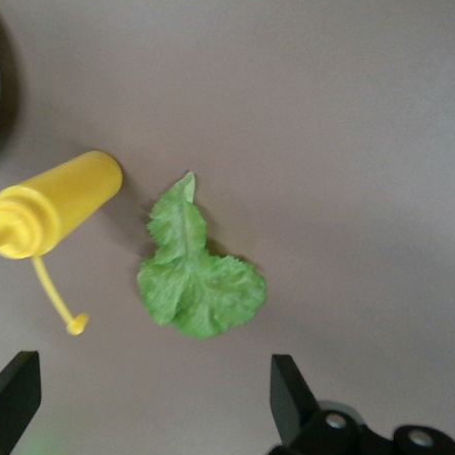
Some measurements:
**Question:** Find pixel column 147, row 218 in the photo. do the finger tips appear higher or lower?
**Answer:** lower

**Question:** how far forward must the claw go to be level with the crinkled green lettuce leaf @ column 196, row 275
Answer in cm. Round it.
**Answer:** 21 cm

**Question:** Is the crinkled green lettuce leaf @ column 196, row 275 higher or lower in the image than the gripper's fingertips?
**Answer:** higher

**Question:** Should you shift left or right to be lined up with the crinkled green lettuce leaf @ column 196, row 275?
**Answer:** right

